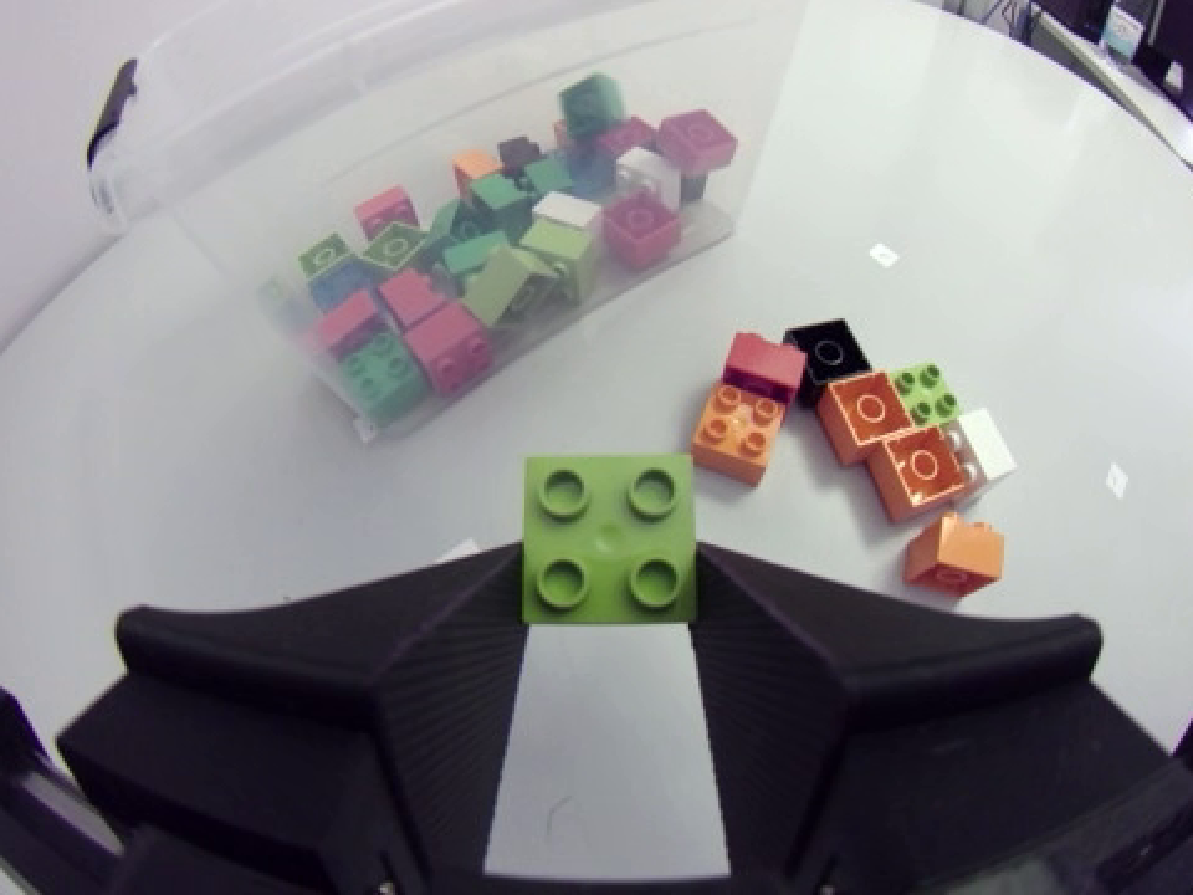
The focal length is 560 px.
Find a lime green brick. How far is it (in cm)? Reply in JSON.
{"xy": [612, 523], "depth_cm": 9.9}
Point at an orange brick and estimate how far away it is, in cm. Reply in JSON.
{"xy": [955, 550], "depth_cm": 17.8}
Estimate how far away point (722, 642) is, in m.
0.080
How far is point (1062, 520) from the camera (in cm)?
20.8
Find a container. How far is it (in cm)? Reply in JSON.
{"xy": [436, 165], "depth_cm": 14.9}
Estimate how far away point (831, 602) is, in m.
0.065
